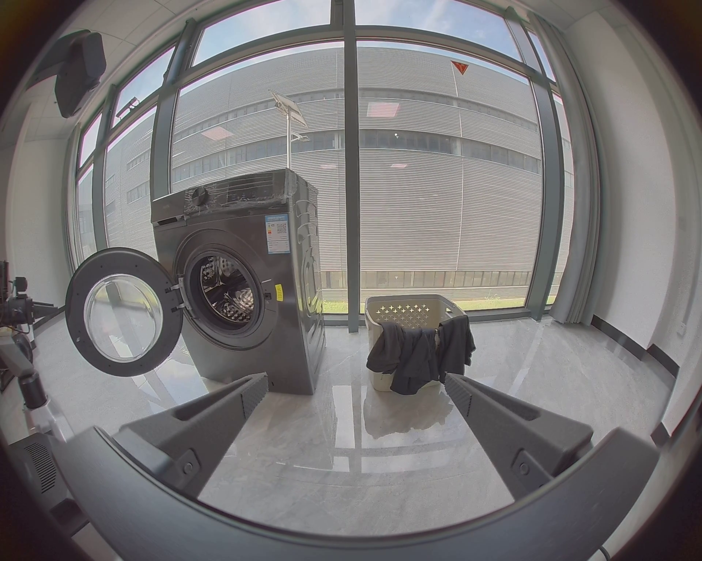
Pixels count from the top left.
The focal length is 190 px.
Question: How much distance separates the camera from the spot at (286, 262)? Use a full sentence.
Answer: The distance from the camera to the spot at (286, 262) is 20.4 inches.

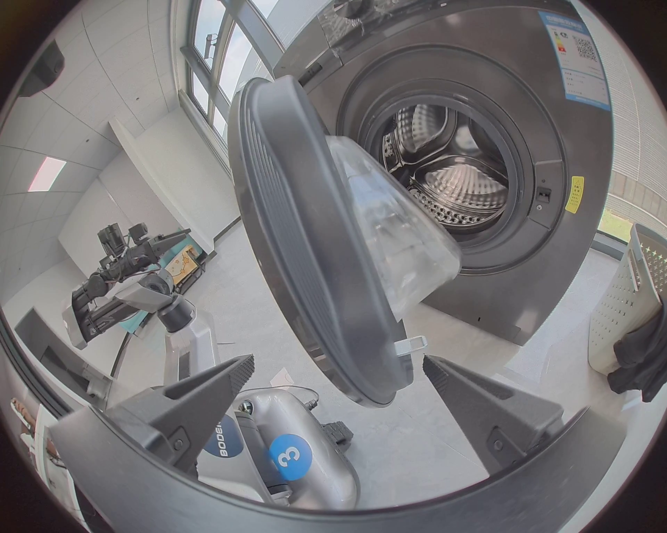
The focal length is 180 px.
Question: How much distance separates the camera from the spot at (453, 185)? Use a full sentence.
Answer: The distance from the camera to the spot at (453, 185) is 18.9 inches.

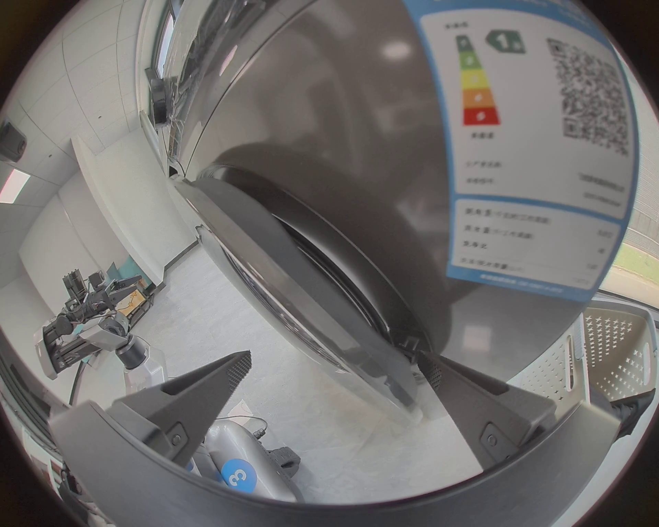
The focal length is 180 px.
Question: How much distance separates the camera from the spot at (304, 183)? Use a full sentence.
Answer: The distance from the camera to the spot at (304, 183) is 3.3 inches.

